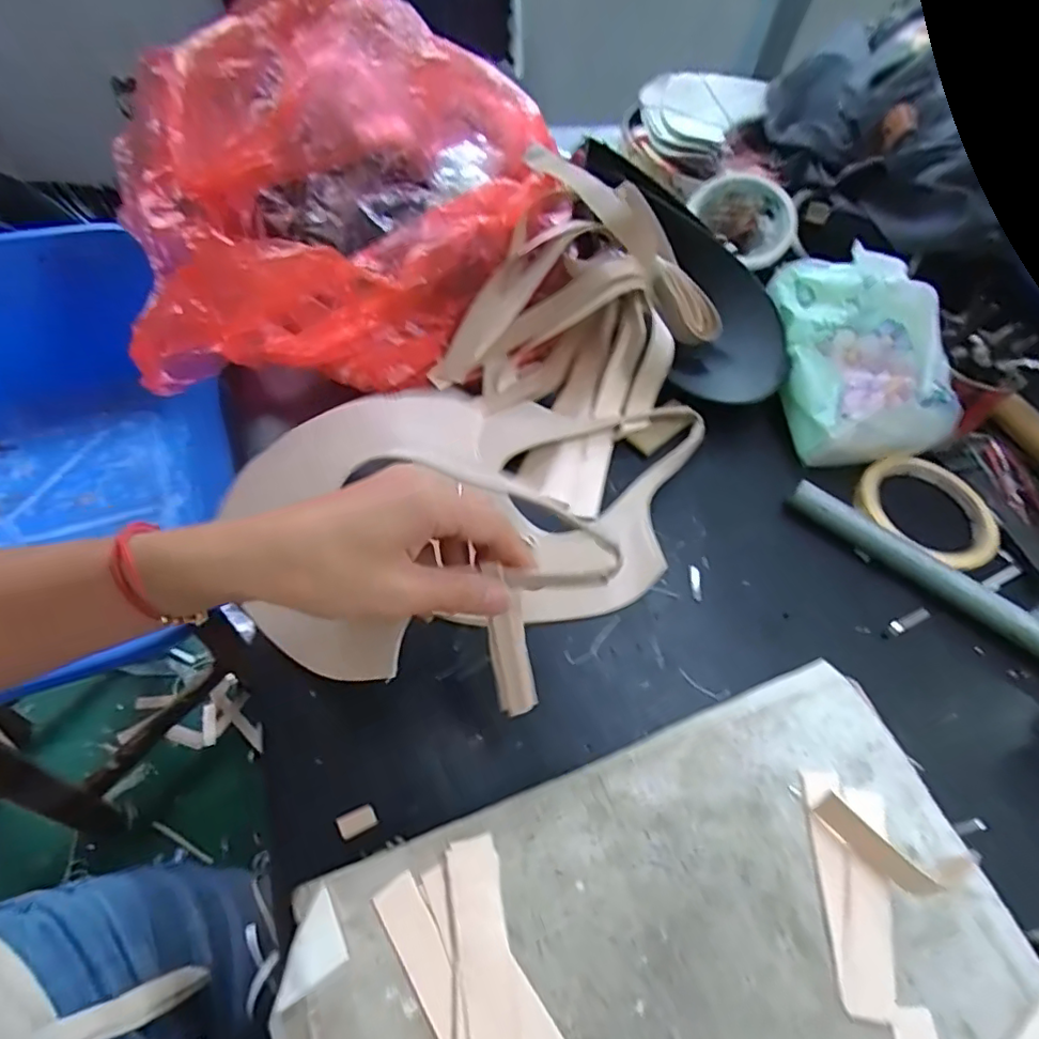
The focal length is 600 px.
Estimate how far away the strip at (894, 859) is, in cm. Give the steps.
Opposite edges: (811, 806), (965, 875)
Physical size ≈ 7.6 cm
Apparent size = sqrt((965 - 811)^2 + (875 - 806)^2) = 169 px
Depth = focal length * physical size / apparent size = 600 * 7.6 / 169 = 27.0 cm
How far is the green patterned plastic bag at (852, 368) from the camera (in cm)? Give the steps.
Opposite edges: (855, 244), (899, 455)
Physical size ≈ 15.8 cm
Apparent size = sqrt((899 - 855)^2 + (455 - 244)^2) = 216 px
Depth = focal length * physical size / apparent size = 600 * 15.8 / 216 = 43.9 cm
